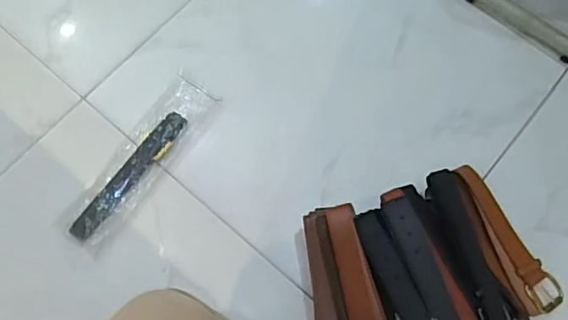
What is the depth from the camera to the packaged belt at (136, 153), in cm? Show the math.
Edge pixels: (202, 87), (75, 240)
Actual size across the view ≈ 32.0 cm
Apparent size = √((202 − 75)² + (240 − 87)²) = 199 px
Focal length ≈ 520 px
Depth = focal length × actual size ÷ apparent size = 520 × 32.0 ÷ 199 = 83.6 cm
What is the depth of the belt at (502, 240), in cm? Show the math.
Edge pixels: (459, 166), (551, 311)
Actual size across the view ≈ 26.3 cm
Apparent size = √((551 − 459)² + (311 − 166)²) = 172 px
Depth = focal length × actual size ÷ apparent size = 520 × 26.3 ÷ 172 = 79.5 cm
